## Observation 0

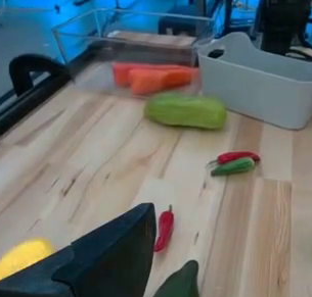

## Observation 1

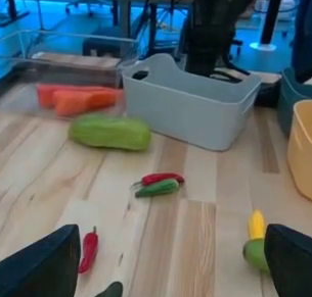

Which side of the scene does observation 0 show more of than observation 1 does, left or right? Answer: left
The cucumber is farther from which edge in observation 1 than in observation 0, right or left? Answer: right
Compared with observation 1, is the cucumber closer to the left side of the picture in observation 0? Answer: no
